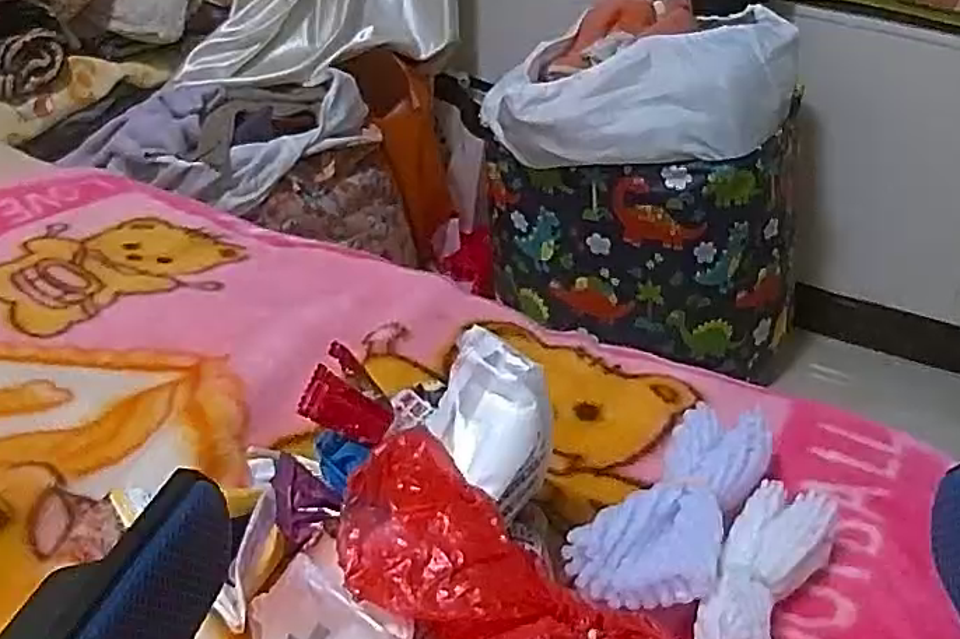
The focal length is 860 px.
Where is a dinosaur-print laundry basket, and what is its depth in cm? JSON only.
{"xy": [676, 257], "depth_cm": 129.8}
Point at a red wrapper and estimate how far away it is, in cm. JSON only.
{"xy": [427, 547], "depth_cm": 26.0}
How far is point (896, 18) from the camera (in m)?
1.457
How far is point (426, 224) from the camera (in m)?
1.799
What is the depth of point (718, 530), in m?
0.344
